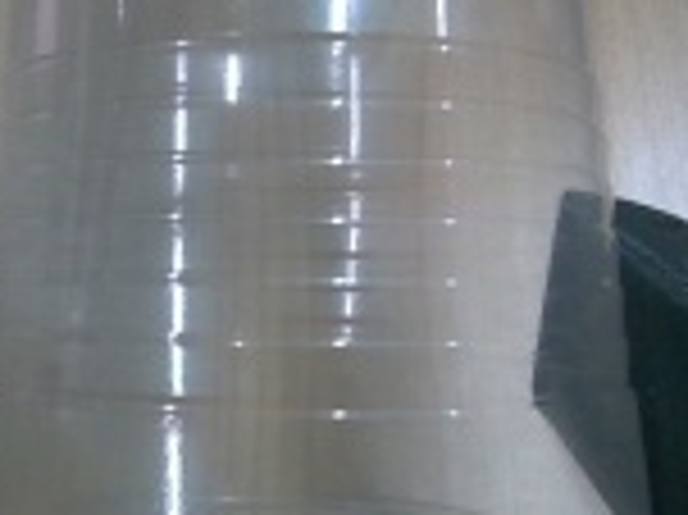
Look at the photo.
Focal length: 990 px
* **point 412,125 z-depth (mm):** 75
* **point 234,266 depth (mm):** 71
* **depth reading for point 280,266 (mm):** 71
